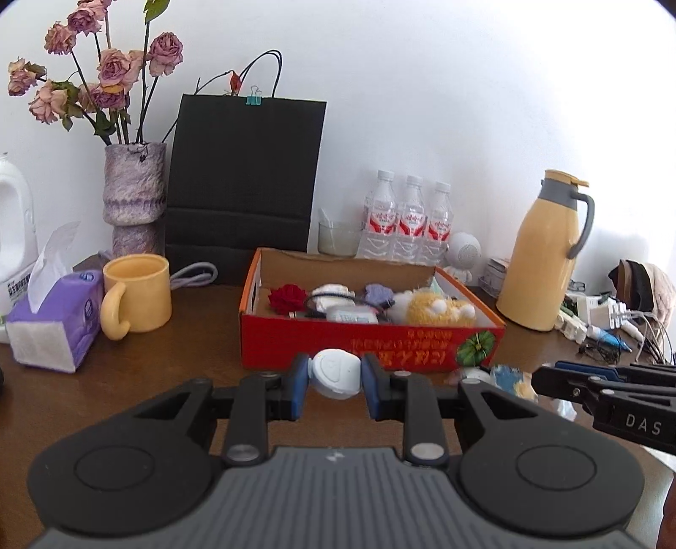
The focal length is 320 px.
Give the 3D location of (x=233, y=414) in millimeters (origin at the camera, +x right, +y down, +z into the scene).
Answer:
(-26, 34, 73)

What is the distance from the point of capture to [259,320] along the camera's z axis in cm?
30.6

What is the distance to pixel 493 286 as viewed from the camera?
26.44 inches

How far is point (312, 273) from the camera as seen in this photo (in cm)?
53.3

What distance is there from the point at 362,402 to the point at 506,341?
31.6cm

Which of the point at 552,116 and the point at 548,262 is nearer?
the point at 548,262

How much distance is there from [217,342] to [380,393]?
1.036ft

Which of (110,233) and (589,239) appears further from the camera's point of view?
(589,239)

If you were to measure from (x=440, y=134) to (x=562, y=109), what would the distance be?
407 millimetres

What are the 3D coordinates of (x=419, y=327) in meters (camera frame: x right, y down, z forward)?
(0.092, 0.050, 0.338)

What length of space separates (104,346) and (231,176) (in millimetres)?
323

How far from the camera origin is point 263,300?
48.7 cm

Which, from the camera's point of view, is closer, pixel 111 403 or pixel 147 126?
pixel 111 403

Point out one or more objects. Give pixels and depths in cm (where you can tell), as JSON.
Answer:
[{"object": "yellow mug", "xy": [137, 300], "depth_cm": 33.2}, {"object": "red flower", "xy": [287, 298], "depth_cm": 44.7}, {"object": "yellow plush", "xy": [440, 311], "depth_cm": 38.0}, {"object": "blue-and-yellow packet", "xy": [513, 378], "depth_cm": 33.2}, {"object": "glass", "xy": [338, 239]}, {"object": "yellow thermos", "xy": [545, 254], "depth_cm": 49.3}]

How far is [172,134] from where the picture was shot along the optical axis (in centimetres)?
50.1

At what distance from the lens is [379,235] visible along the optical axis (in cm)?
59.8

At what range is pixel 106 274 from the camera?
31.6cm

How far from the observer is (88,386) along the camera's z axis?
0.785 ft
